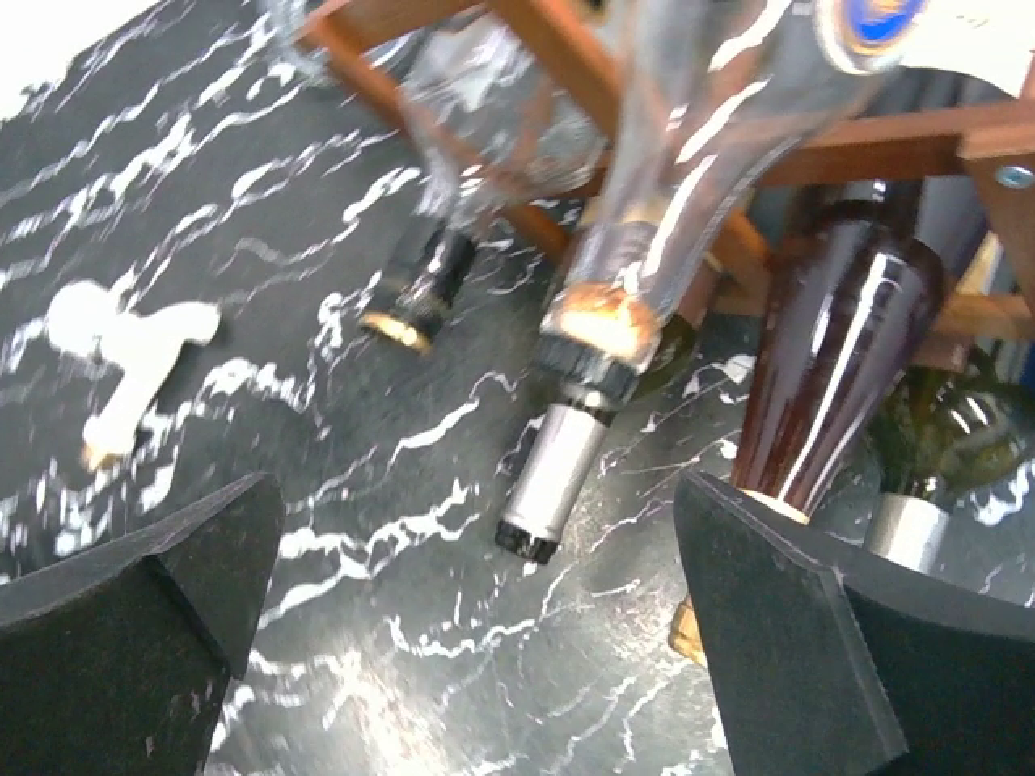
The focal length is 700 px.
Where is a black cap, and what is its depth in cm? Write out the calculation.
Pixel: (534, 548)
Endpoints: (495, 532), (552, 555)
Size in the image = √((552 - 495)² + (555 - 532)²) = 61 px
Actual size ≈ 2.7 cm
Depth = focal length × actual size / size in the image = 700 × 2.7 / 61 = 31.0 cm
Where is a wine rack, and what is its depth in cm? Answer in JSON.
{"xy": [1011, 144], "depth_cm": 17.6}
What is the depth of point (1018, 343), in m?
0.293
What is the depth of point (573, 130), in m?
0.262
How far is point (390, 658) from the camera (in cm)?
38.2
